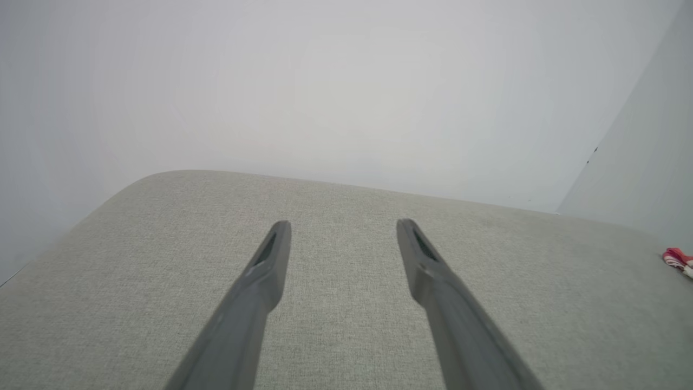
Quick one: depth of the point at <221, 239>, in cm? 30.3
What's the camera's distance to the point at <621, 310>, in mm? 260
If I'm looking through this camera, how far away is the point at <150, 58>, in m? 0.488
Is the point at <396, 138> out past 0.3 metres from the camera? yes
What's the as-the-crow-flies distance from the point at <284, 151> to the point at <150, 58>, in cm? 30.6
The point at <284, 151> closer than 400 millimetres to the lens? no
